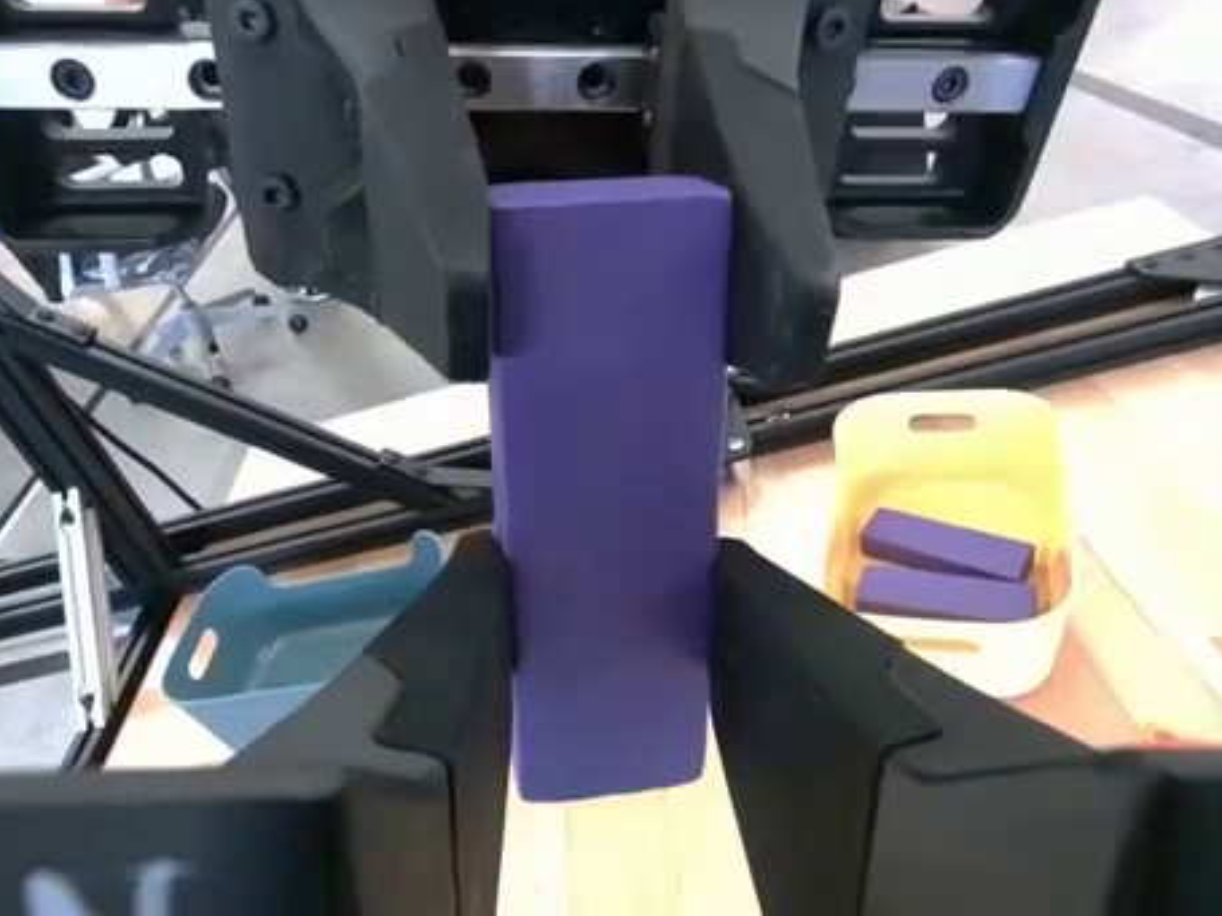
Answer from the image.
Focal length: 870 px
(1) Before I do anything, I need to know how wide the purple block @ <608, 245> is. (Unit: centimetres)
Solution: 2.4 centimetres
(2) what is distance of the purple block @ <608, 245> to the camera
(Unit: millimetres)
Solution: 87 millimetres
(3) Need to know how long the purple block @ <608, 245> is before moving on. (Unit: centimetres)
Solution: 7.2 centimetres
